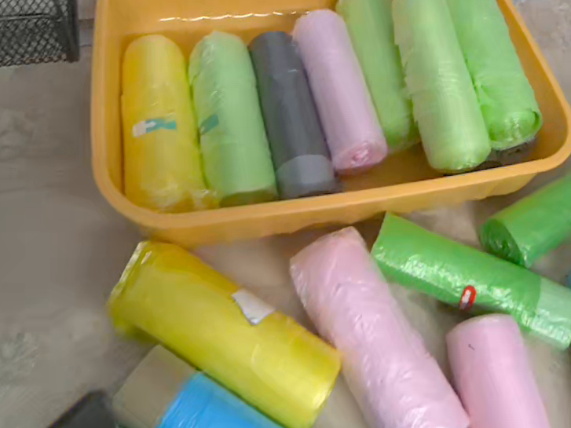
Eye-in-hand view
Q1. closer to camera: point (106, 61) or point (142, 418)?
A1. point (142, 418)

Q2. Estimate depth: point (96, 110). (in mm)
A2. 352 millimetres

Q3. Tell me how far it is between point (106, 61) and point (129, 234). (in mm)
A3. 113 millimetres

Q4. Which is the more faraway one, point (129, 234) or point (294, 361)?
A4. point (129, 234)

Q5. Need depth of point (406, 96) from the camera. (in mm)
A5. 398 millimetres

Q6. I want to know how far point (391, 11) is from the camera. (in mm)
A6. 441 millimetres

